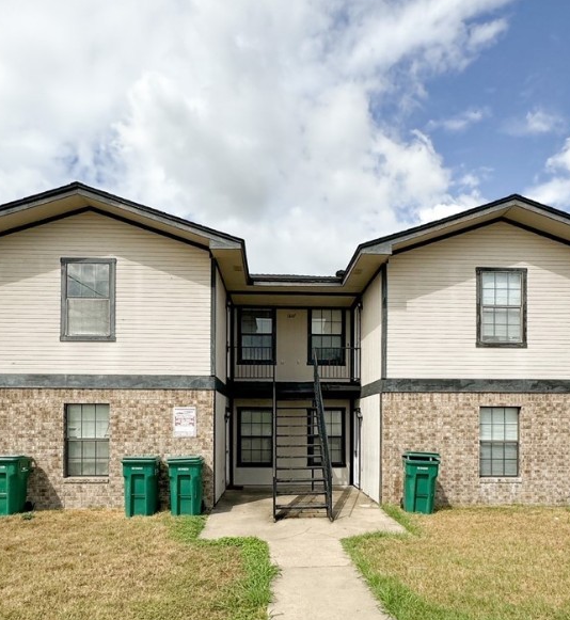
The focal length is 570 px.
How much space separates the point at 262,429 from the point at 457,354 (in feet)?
19.8

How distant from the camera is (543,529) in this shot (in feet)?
32.3

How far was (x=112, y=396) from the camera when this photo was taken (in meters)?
11.9

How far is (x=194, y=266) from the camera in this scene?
483 inches

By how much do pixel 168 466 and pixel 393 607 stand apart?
20.8 ft

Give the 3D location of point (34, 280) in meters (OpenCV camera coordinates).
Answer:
(-5.36, -0.63, 12.23)

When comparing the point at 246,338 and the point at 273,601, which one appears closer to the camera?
the point at 273,601

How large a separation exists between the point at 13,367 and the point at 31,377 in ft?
1.49

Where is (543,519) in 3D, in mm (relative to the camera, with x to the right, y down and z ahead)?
(5001, 4043, 10726)

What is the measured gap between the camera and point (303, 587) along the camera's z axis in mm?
6986

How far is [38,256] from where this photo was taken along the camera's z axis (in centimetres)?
1228

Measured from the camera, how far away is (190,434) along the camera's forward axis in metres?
11.8

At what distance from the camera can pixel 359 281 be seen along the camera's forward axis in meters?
14.3

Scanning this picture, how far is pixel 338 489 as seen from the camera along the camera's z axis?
14734 mm

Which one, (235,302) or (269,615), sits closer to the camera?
(269,615)

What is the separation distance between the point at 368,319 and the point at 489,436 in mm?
3940

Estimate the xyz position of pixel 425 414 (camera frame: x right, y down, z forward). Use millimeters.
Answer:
(3030, 2260, 12081)

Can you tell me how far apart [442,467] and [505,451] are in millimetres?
1519

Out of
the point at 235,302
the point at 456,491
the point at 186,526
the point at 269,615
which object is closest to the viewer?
the point at 269,615

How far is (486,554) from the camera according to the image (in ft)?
26.8

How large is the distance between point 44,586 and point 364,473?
876 centimetres

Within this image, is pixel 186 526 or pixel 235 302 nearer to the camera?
pixel 186 526

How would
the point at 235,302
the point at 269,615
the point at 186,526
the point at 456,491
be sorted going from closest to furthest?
the point at 269,615 < the point at 186,526 < the point at 456,491 < the point at 235,302
